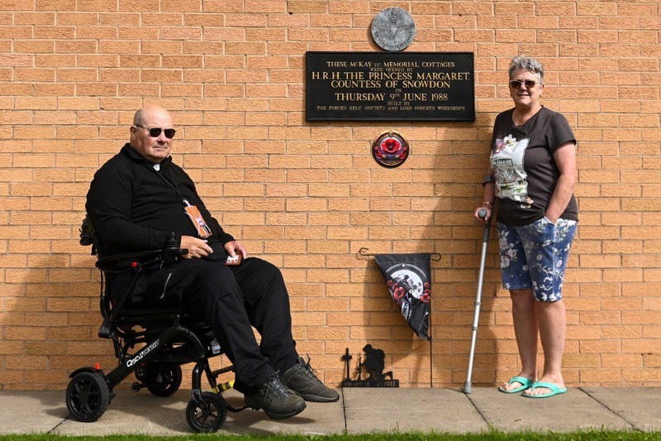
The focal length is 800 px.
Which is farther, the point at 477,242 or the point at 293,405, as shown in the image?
the point at 477,242

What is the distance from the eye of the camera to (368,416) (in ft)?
15.2

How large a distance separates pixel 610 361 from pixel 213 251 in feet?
9.38

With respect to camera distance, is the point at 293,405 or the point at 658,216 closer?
the point at 293,405

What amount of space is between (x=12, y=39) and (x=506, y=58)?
346 cm

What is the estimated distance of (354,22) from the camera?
5594 millimetres

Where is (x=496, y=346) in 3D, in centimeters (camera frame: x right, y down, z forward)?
(115, 87, 555)

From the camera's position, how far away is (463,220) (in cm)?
557

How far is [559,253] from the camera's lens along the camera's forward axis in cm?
510

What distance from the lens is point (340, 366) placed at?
5527 millimetres

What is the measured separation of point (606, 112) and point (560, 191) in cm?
92

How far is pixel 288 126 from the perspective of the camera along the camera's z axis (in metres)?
5.58

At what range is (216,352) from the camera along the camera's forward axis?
4527 millimetres

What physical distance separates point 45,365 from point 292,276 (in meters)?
1.81

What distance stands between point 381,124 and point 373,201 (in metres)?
0.54

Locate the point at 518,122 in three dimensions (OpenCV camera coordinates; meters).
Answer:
(1.24, -0.64, 5.27)

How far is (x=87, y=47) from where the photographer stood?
558 centimetres

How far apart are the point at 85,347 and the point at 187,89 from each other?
6.30 feet

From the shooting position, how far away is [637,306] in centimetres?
554

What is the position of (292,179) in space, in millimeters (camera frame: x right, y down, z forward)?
(-268, -288, 5559)
